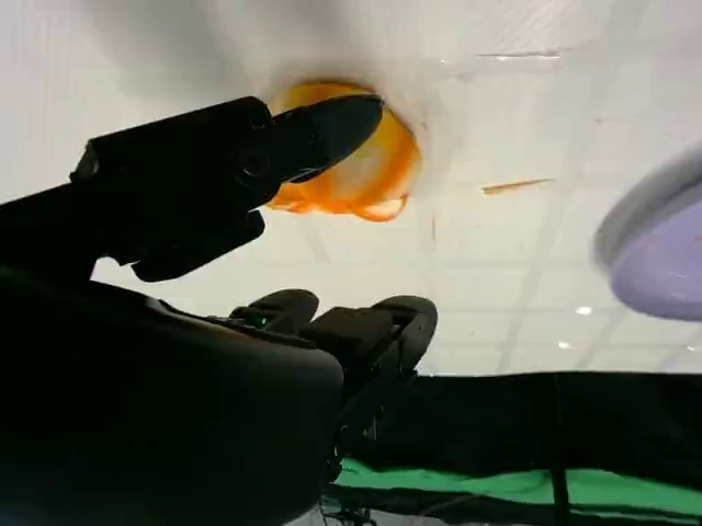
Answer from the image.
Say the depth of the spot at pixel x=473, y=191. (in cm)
27.4 cm
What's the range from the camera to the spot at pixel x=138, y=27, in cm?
20.5 cm
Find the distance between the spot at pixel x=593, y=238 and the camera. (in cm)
30.3 cm
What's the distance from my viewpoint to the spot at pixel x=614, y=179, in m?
0.253 m
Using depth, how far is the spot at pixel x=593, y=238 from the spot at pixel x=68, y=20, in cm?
33.9 cm
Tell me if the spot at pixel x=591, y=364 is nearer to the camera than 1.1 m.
yes
